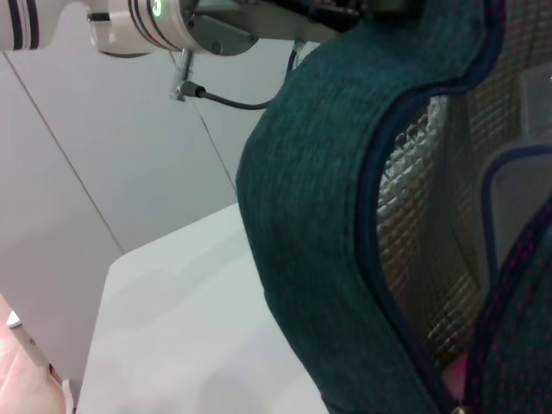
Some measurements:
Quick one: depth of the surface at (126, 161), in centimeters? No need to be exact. 140cm
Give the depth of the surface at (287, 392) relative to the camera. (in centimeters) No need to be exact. 31cm
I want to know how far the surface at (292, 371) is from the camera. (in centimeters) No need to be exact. 32cm
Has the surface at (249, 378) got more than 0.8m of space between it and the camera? nope
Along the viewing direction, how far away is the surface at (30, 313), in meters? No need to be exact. 1.47m
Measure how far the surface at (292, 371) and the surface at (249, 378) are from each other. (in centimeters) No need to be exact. 3cm
